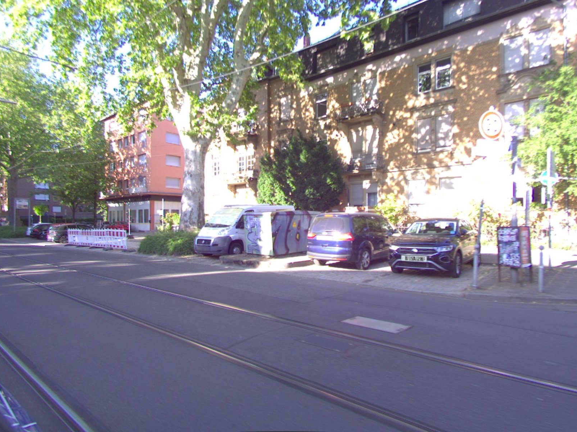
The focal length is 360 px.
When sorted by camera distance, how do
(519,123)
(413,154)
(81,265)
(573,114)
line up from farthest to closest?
(413,154)
(519,123)
(573,114)
(81,265)

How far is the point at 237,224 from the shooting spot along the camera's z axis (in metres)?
14.6

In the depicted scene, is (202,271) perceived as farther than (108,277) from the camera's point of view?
Yes

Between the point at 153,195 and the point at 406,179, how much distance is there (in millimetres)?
31162

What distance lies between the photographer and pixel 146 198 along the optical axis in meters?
44.0

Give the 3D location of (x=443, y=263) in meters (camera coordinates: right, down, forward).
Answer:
(3.82, 1.15, 8.93)

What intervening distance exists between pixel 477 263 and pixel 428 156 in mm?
11793

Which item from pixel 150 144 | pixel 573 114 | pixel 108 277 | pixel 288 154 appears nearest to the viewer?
pixel 108 277

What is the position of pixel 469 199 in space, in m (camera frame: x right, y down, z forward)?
(10.11, -0.88, 20.14)

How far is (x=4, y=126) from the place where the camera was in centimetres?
3474

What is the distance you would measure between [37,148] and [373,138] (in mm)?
32165

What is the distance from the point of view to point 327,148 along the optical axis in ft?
86.8

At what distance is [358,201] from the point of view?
25.0 m

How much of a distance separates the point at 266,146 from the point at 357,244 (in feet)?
69.1

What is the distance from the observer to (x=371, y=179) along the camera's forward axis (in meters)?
24.2

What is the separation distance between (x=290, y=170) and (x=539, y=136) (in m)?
13.0

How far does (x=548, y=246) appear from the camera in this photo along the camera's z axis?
7.11 metres

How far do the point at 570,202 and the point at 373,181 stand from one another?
10.4 metres

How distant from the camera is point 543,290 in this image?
7.28 metres

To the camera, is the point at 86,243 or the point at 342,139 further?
the point at 342,139

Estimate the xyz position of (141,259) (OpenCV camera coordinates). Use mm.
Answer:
(-6662, 1904, 16255)

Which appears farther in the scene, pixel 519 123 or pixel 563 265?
pixel 519 123

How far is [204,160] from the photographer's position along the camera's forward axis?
1848cm
